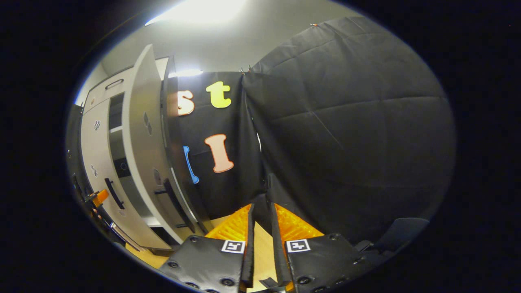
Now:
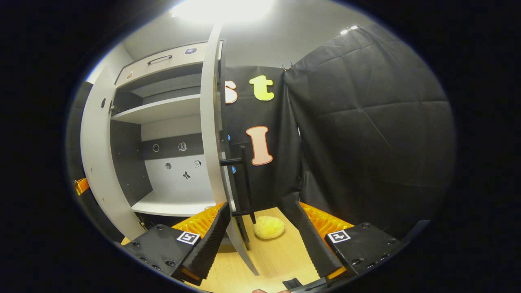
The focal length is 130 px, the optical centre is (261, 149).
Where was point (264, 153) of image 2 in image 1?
[224, 160]
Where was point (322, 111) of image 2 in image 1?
[276, 115]
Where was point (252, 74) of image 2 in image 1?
[209, 81]
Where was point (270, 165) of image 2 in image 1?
[232, 171]
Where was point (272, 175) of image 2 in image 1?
[236, 180]
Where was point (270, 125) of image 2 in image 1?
[228, 132]
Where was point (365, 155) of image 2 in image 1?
[320, 157]
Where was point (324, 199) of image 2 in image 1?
[290, 198]
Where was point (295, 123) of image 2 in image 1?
[254, 128]
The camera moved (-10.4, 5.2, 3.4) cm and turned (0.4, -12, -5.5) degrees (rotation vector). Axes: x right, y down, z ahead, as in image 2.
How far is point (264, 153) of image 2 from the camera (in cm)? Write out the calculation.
In image 1: (224, 160)
Lens distortion: small
With the camera's turn undone = (224, 160) rotated by (-0.4, 12, 5.5) degrees = (251, 158)
Shift in x = 251 - 264 = -13 px
Pixels from centre = 251 - 261 = -10 px
Depth = (focal length × move right - pixels from centre × move ahead) / shift = (130 × (-10.4) - (-10) × 3.4) / (-13) = (-1352 - (-34)) / (-13) = -1318 / (-13) = 101.4 cm
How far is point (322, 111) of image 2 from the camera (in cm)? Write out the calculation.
In image 1: (276, 115)
Lens distortion: too large to triangulate
Estimated depth ≈ 74.0 cm
